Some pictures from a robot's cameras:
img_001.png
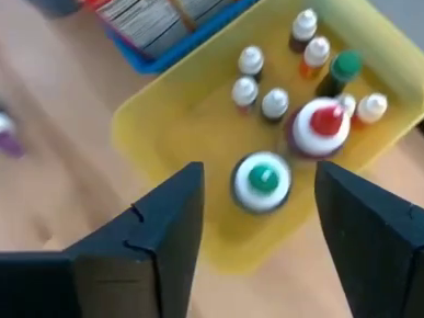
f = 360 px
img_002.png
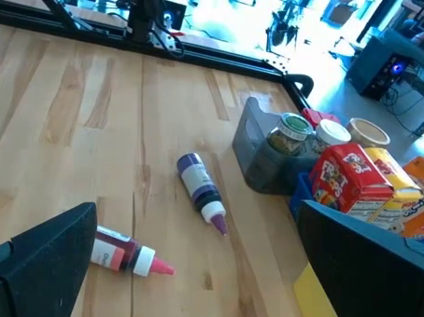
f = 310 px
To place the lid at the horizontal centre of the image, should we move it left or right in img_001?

Left.

